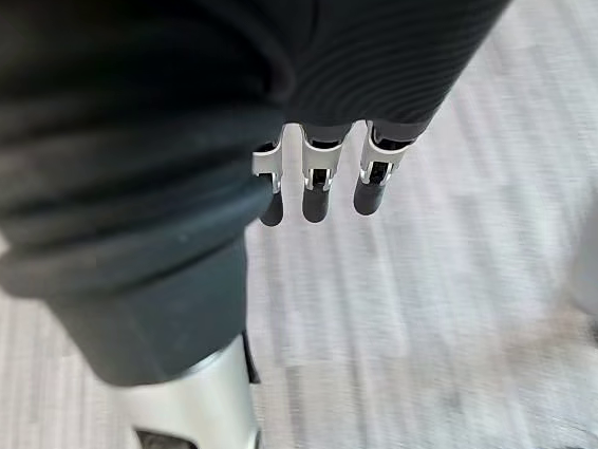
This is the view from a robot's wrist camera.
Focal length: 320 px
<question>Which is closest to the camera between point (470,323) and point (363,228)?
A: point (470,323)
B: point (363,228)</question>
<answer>A</answer>
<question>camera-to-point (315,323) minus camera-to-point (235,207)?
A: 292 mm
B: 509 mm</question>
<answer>B</answer>
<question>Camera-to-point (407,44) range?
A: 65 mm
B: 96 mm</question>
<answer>A</answer>
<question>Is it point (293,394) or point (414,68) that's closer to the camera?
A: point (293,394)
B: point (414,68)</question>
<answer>B</answer>
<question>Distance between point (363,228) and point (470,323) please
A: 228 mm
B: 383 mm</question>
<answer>A</answer>
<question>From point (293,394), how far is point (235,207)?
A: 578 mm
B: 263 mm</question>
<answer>A</answer>
